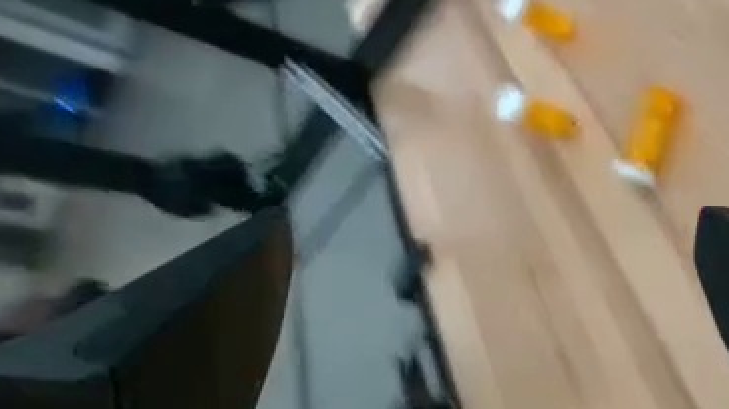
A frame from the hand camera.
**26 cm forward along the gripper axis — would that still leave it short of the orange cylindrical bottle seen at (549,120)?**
Yes

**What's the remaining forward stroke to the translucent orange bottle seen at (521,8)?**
The approach-axis offset between the TCP and the translucent orange bottle seen at (521,8) is 39.9 cm.

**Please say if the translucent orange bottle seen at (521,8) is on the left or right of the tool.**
To line up with the translucent orange bottle seen at (521,8), the gripper must shift right.

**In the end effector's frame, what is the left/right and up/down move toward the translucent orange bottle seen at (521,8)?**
To center the translucent orange bottle seen at (521,8) on the tool axis, the gripper moves 5.9 cm right and 3.6 cm down.

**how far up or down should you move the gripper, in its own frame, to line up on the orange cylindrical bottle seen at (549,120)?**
In the gripper's frame, the vertical correction needed to align with the orange cylindrical bottle seen at (549,120) is 11.1 cm down.

